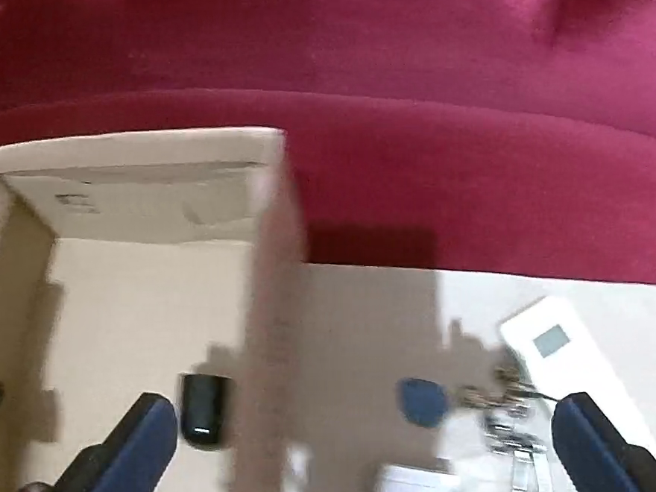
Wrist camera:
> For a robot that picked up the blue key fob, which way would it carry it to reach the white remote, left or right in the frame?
Right
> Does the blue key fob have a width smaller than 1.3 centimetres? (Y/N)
N
